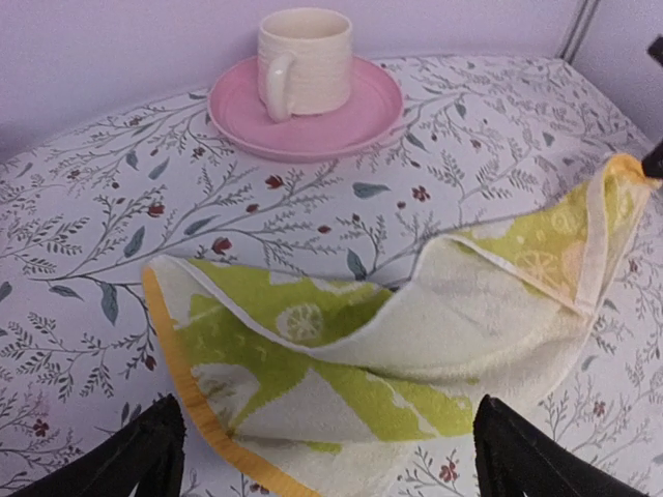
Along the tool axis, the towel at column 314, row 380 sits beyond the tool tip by 7.9 cm.
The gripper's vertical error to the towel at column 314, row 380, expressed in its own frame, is 6.8 cm down.
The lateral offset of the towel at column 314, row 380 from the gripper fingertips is 0.9 cm left.
